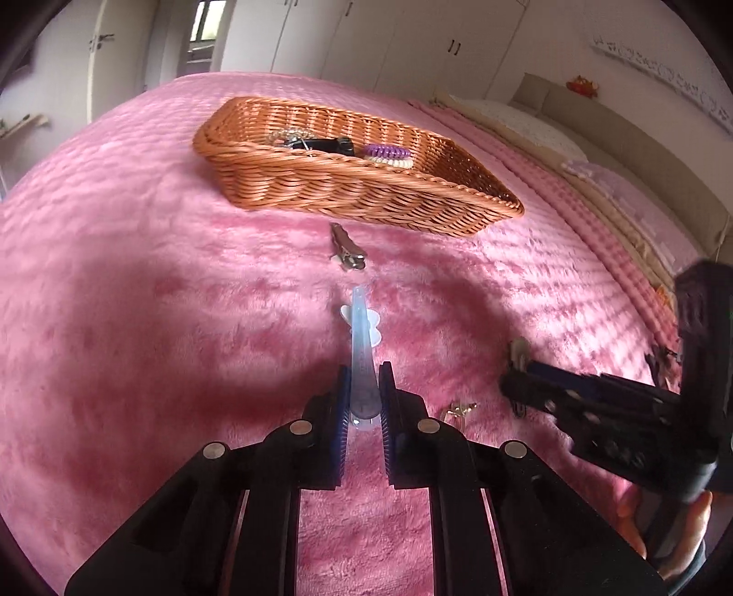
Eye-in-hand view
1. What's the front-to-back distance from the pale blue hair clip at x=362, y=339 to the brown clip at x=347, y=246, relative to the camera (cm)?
around 5.5 centimeters
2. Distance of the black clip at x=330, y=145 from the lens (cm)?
around 21.8 centimeters
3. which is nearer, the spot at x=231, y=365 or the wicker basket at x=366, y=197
the spot at x=231, y=365
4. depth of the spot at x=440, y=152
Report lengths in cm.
around 33.3 centimeters
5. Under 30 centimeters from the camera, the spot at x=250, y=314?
yes
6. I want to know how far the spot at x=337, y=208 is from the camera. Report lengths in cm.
around 21.4 centimeters
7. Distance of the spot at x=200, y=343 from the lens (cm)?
around 11.6 centimeters
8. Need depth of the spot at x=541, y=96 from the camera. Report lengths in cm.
around 115.4 centimeters
